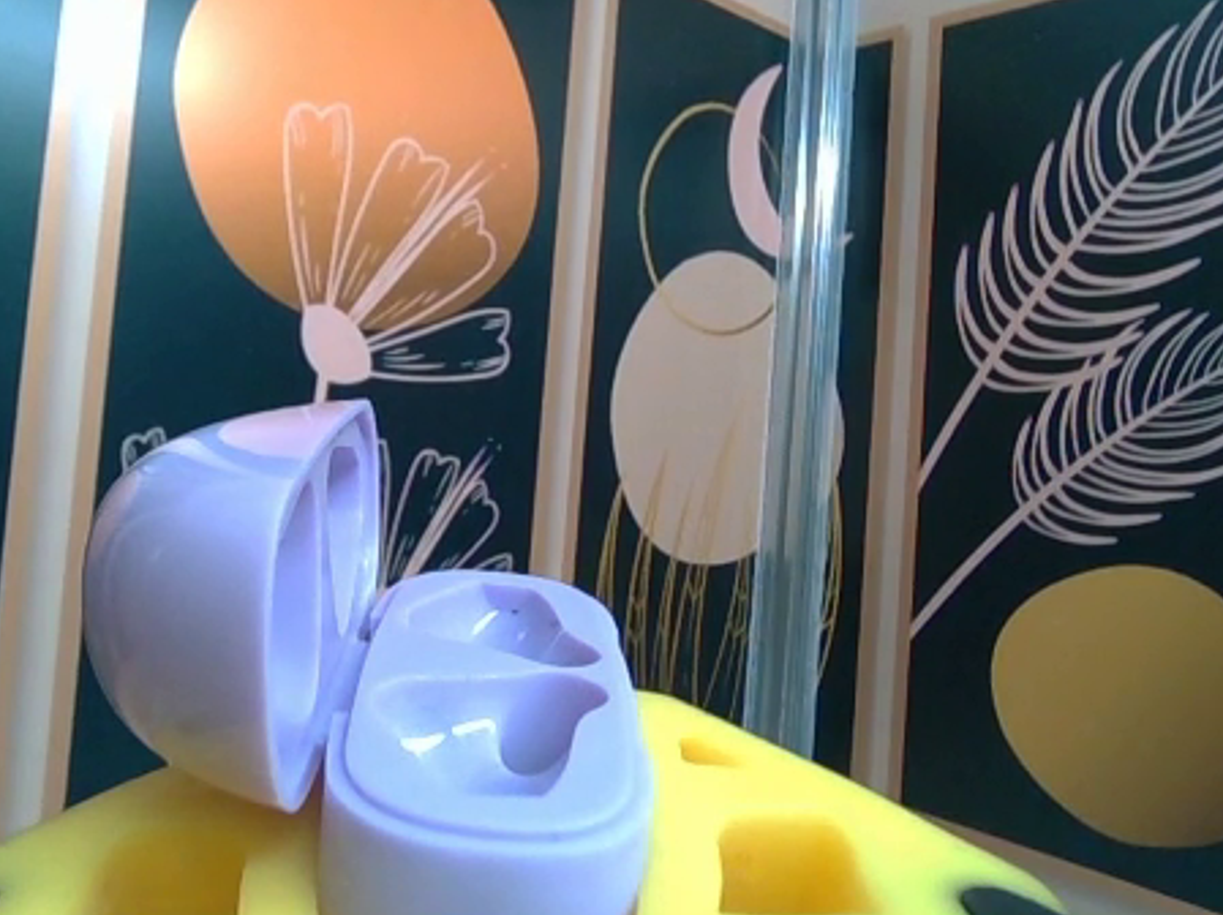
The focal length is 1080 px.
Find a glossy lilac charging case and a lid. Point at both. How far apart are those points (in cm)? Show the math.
Glossy lilac charging case: at (458, 701), depth: about 7.6 cm
Lid: at (230, 573), depth: about 6.3 cm
Offset in the image plane: about 1.8 cm
Depth offset = 7.6 - 6.3 = 1.3 cm
Straight-line distance = sqrt(offset in the image plane^2 + depth offset^2) = sqrt(1.8^2 + 1.3^2) = 2.2 cm
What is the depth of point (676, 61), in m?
0.837
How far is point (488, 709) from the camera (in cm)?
7.6
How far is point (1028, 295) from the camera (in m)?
0.783
